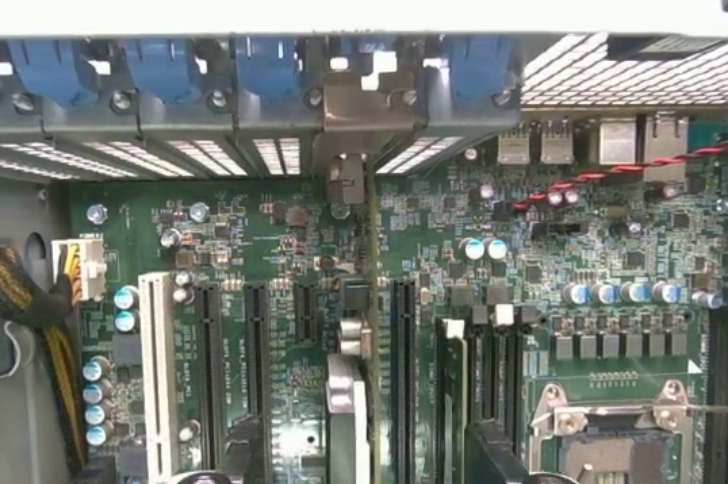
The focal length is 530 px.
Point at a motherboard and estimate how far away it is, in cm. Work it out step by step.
Pixel: (540, 299)
Opposite edges: (86, 386), (709, 345)
Size in the image = √((709 − 86)² + (386 − 345)²) = 624 px
Physical size ≈ 27.1 cm
Distance = focal length × physical size ÷ size in the image = 530 × 27.1 ÷ 624 = 23.0 cm
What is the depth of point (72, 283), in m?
0.18
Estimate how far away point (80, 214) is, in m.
0.22
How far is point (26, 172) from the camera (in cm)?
17.7
